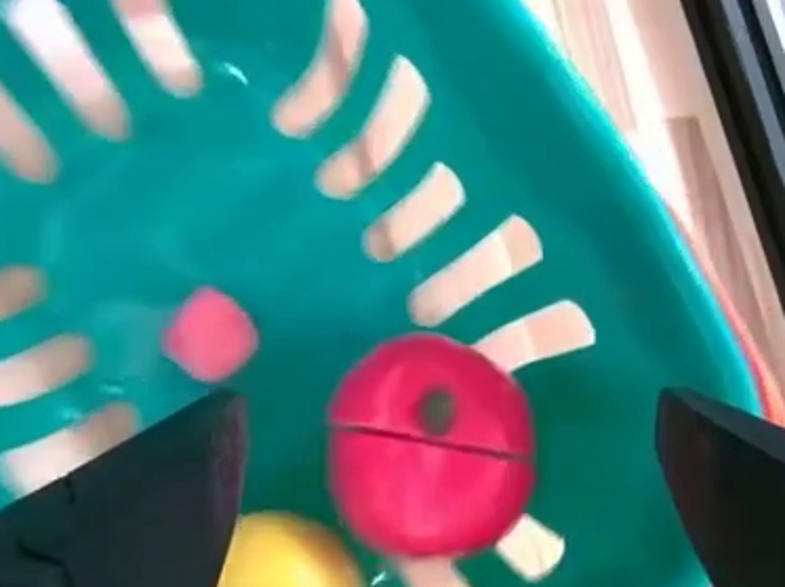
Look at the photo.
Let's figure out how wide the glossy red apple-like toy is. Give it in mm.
53 millimeters
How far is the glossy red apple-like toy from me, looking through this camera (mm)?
174 millimeters
